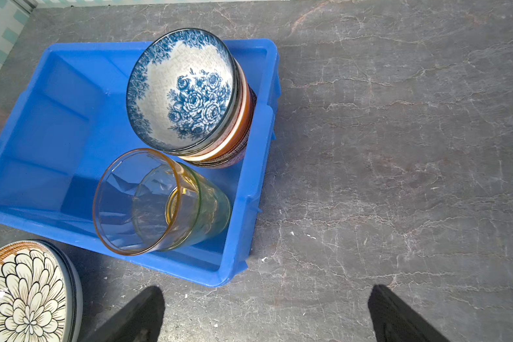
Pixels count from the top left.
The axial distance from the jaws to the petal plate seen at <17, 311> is 6 in.
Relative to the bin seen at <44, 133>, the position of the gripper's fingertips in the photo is lower.
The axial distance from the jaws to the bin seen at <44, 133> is 10 in.
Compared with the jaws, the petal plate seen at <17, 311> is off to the left.
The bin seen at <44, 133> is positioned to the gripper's left.
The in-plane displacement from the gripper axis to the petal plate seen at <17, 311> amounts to 14 in left and 9 in down.
